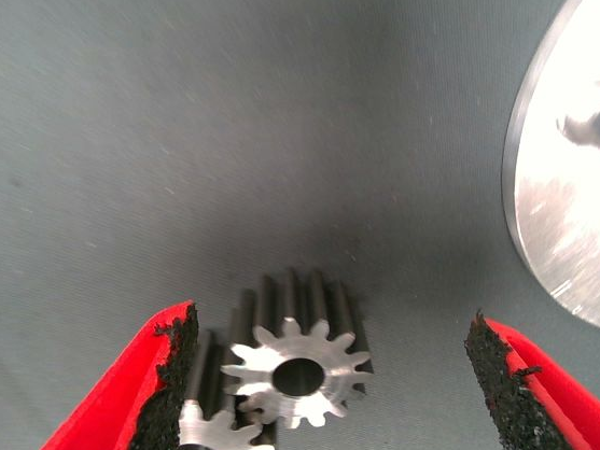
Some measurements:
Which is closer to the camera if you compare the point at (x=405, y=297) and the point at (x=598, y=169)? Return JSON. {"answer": "point at (x=598, y=169)"}
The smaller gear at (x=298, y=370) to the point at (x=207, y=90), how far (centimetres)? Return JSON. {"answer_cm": 8.2}
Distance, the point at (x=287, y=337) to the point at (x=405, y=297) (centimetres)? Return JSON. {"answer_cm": 4.8}
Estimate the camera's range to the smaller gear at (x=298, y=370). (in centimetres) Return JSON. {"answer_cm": 12.3}
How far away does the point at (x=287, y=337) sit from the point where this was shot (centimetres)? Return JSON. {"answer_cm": 11.2}
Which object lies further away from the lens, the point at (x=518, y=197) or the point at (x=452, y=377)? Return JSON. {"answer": "point at (x=452, y=377)"}
